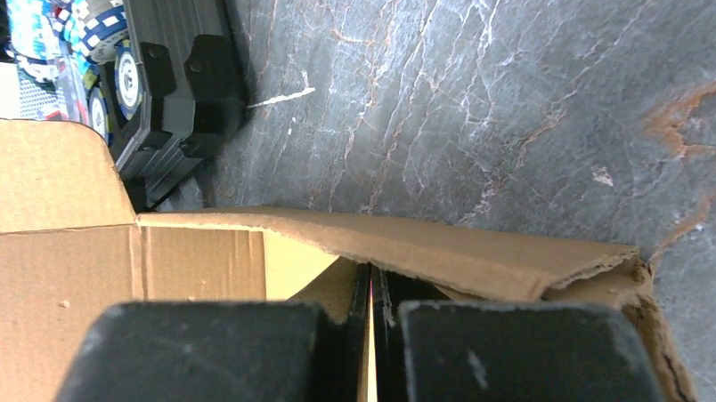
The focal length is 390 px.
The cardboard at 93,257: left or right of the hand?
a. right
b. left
b. left

